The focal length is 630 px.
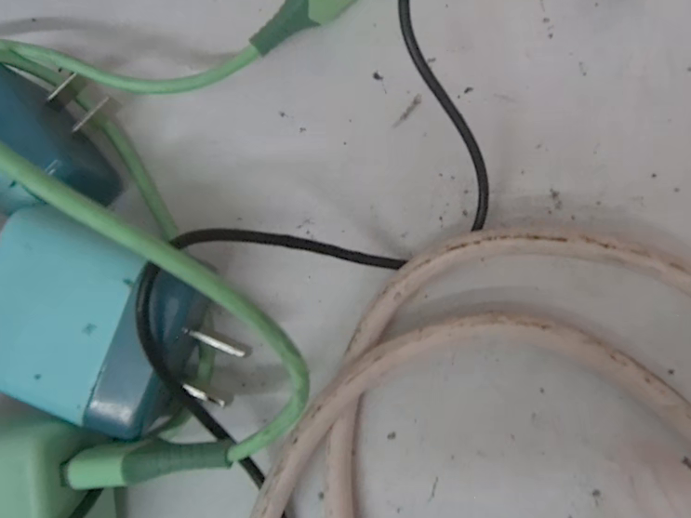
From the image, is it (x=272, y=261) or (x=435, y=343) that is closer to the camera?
(x=435, y=343)

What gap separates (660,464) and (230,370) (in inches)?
4.60

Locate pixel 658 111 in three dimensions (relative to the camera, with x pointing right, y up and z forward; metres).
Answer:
(0.090, 0.039, 0.163)

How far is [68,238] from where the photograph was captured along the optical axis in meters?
0.167

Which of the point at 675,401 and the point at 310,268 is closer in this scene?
the point at 675,401

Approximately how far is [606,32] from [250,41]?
10.4 cm

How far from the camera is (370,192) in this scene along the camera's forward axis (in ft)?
0.594

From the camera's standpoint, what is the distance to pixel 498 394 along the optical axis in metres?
0.163

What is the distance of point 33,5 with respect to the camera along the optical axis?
0.221 meters

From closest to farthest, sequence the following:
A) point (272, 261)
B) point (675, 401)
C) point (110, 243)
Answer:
point (675, 401)
point (110, 243)
point (272, 261)

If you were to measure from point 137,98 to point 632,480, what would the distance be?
0.579 ft

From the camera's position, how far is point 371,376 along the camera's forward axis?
0.162 meters

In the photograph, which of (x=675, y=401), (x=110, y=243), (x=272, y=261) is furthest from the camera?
(x=272, y=261)

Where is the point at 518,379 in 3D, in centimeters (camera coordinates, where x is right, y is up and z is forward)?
(4.7, -3.0, 16.2)

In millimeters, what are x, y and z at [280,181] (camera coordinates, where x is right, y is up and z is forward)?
(-17, 21, 189)

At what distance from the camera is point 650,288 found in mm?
156

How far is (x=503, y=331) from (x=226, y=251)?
0.083 meters

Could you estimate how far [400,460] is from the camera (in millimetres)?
167

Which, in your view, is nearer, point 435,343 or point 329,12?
point 435,343

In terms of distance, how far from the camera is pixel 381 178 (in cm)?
18.1

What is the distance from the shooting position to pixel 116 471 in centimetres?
16.7

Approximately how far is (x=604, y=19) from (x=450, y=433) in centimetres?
12.0

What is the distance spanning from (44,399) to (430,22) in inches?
5.42
